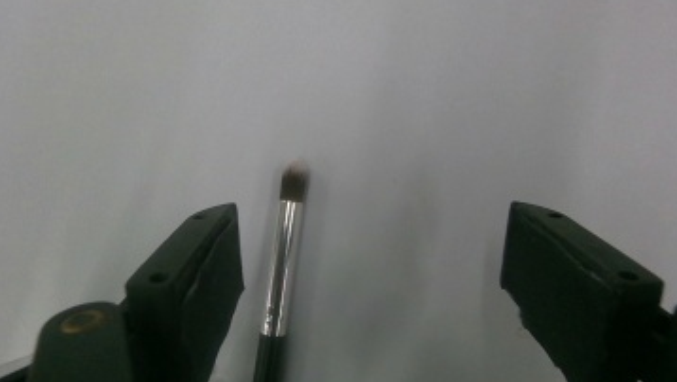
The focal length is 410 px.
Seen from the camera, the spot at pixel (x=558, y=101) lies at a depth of 14 centimeters.
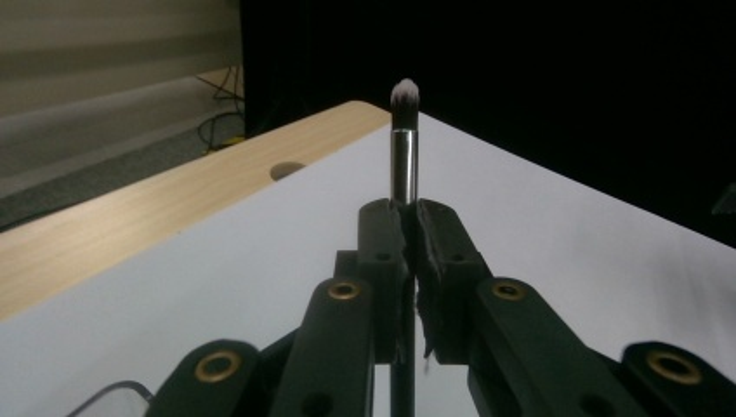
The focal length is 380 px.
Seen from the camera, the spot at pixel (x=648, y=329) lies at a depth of 32 centimeters.
